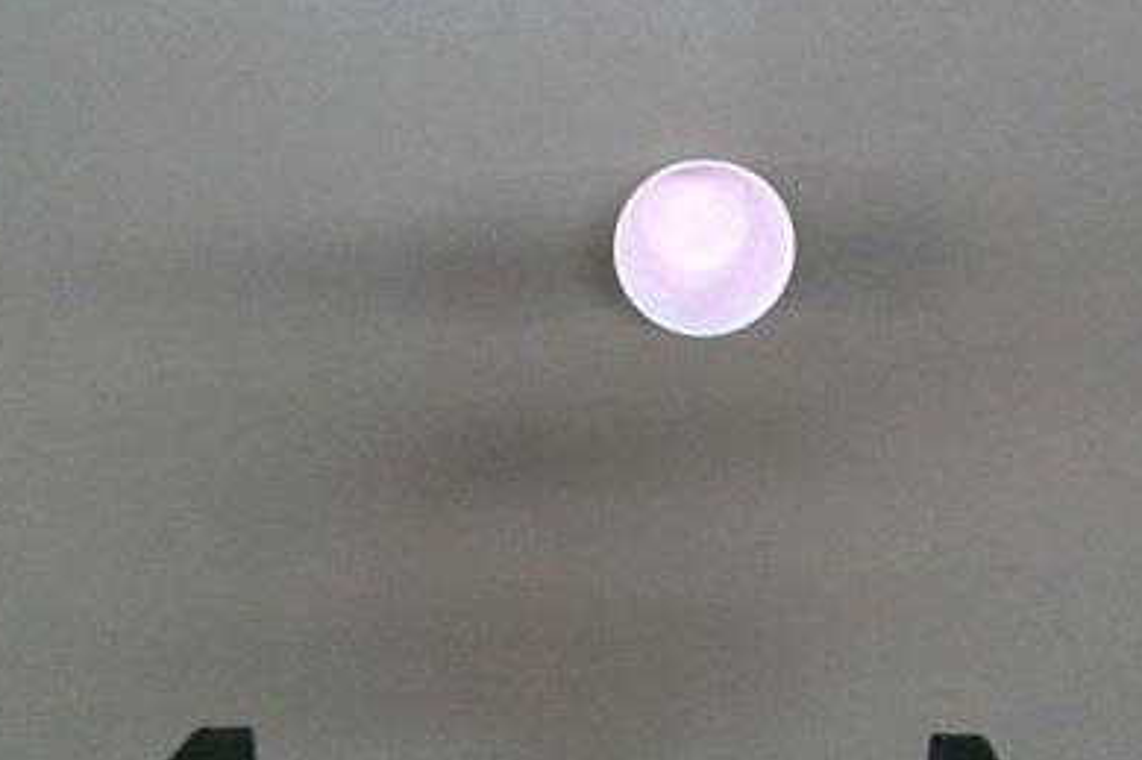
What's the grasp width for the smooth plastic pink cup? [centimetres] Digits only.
8.6
